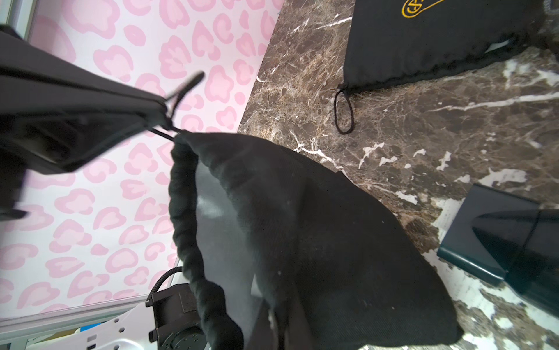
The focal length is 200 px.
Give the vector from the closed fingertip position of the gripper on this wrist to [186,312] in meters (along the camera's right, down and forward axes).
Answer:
(-0.145, 0.150, 0.212)

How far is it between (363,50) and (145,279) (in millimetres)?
773

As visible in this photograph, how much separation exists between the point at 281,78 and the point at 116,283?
2.227 feet

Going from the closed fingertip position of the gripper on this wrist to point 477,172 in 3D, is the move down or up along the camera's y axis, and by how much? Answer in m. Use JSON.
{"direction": "up", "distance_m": 0.053}

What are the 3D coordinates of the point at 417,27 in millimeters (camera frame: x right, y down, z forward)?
(178, -176, 249)

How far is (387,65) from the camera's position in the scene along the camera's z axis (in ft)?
0.861

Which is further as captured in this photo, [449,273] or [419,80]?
[419,80]

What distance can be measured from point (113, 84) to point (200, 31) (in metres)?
0.467

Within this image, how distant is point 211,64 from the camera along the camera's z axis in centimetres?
51.3

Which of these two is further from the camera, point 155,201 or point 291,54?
point 155,201

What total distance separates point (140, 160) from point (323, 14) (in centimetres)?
51.6

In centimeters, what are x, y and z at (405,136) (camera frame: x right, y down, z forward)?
(15.8, -4.5, 24.2)

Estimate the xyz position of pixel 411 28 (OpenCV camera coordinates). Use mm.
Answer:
(175, -178, 254)

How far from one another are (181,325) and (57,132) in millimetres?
298

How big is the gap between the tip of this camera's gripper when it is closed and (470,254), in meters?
0.159

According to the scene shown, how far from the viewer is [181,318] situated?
0.298 metres

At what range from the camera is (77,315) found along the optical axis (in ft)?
1.623

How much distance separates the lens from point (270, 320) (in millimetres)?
67

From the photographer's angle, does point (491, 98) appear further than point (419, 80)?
No

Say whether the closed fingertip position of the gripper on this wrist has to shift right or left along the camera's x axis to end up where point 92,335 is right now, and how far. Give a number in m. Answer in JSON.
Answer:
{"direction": "left", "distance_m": 0.243}

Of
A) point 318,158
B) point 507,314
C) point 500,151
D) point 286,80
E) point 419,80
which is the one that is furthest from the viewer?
point 286,80

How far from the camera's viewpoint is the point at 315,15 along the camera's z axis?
401mm

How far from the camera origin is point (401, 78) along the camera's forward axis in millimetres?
250

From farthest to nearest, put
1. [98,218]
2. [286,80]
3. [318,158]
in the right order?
1. [98,218]
2. [286,80]
3. [318,158]

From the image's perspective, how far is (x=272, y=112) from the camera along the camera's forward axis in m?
0.435

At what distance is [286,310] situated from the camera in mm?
71

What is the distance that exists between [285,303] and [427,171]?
22.7 cm
